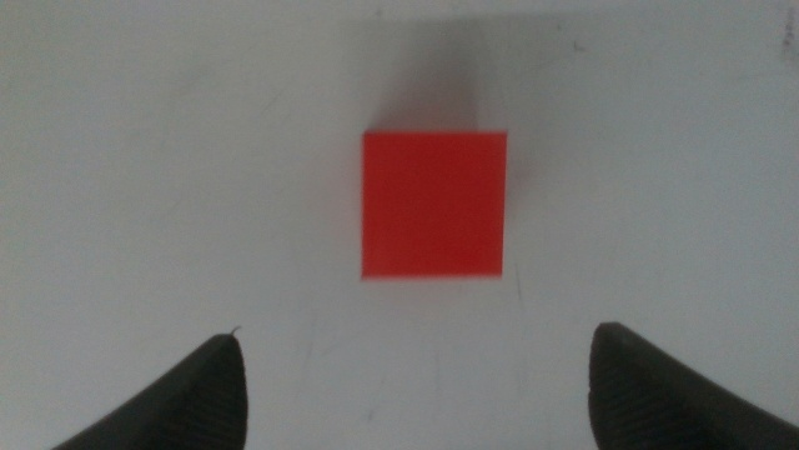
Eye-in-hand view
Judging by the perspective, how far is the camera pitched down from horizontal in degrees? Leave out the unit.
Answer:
82
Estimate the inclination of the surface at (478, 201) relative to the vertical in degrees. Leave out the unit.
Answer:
87
